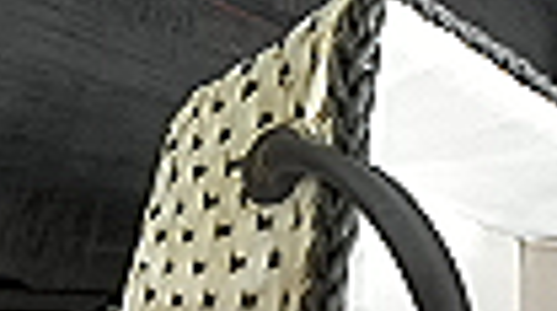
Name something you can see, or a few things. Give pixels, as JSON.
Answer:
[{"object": "basket", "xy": [297, 206]}]

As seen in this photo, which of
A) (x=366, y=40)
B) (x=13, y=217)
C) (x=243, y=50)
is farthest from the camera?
(x=243, y=50)

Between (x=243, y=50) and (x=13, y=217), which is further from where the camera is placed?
(x=243, y=50)

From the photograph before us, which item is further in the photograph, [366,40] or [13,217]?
[13,217]

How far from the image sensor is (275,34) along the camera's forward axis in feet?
3.456

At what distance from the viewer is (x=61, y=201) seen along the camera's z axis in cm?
78.5

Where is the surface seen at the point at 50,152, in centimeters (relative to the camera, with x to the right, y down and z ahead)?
(-34.8, -0.4, 78.9)

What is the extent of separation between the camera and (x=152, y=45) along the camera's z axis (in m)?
0.905

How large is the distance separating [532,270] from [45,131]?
0.712 meters

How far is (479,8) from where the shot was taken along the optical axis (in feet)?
4.914

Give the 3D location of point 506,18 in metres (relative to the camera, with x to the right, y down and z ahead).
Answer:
(0.787, -0.474, 1.581)

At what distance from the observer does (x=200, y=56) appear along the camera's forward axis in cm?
95.1

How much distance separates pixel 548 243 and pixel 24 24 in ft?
2.616

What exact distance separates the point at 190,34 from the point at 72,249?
43.7 cm

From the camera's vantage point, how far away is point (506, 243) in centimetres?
42.0

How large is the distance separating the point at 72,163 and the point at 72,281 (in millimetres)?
183

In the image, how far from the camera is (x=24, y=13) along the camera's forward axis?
2.623 ft

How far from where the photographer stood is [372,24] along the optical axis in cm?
19.0
